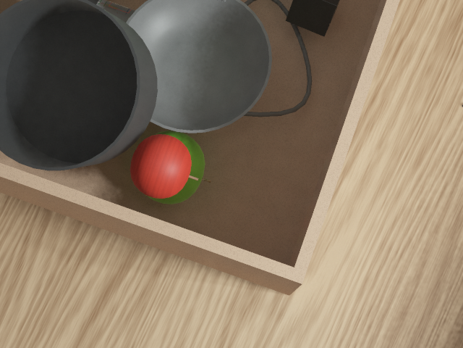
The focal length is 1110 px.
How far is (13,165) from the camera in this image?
4.087 ft

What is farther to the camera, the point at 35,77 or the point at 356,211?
the point at 356,211

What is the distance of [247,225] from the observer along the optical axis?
1.236 meters

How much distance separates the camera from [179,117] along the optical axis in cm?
118.4

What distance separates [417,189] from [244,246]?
205 mm

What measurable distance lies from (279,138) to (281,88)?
0.058 m

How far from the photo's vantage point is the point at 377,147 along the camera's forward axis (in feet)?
4.110

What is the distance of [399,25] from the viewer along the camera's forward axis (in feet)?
4.183

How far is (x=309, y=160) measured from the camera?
1.247 meters

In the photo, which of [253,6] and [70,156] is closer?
[70,156]

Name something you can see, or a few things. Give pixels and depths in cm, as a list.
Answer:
- bowl (204, 61): 121.0 cm

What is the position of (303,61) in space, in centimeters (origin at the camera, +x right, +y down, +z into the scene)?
(8.2, -12.8, 126.5)

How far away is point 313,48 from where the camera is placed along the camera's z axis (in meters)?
1.267

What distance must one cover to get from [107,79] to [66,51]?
52 mm

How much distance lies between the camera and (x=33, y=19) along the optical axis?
3.733 ft

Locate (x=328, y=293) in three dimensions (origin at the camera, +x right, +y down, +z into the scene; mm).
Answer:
(108, 132, 1227)

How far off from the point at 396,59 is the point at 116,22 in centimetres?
36.6
